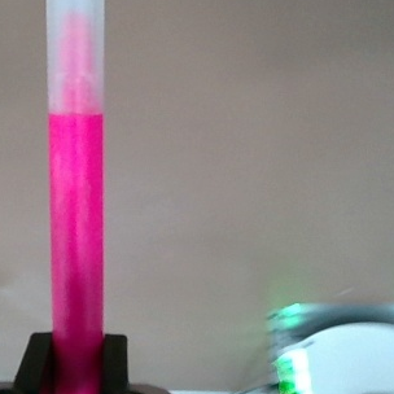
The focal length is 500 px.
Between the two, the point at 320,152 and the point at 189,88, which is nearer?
the point at 189,88

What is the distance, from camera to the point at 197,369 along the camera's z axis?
2.521 ft

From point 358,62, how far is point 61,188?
309 mm

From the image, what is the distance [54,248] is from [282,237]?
416 millimetres

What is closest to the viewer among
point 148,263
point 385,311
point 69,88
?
point 69,88

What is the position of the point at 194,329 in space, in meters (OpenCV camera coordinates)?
(-0.005, 0.176, 0.678)

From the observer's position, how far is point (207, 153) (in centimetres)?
44.8

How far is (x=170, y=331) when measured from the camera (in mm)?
685

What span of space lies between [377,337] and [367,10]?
16.25 inches

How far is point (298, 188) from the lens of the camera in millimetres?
478

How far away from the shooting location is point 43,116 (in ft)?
1.370

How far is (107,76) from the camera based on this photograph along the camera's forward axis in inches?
15.32

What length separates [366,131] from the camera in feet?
1.407

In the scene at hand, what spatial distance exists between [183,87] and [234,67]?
0.042m

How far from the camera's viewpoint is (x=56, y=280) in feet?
0.448

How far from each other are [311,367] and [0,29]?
0.522 m

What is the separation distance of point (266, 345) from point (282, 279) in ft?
0.512

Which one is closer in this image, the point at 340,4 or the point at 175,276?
the point at 340,4

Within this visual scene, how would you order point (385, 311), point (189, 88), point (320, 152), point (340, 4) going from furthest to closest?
point (385, 311)
point (320, 152)
point (189, 88)
point (340, 4)

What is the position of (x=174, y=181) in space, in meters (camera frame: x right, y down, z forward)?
(-0.022, -0.014, 0.474)

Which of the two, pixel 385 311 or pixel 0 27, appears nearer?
pixel 0 27

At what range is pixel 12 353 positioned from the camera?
29.96 inches

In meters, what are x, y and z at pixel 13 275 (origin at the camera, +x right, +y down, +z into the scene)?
(-0.227, 0.098, 0.599)
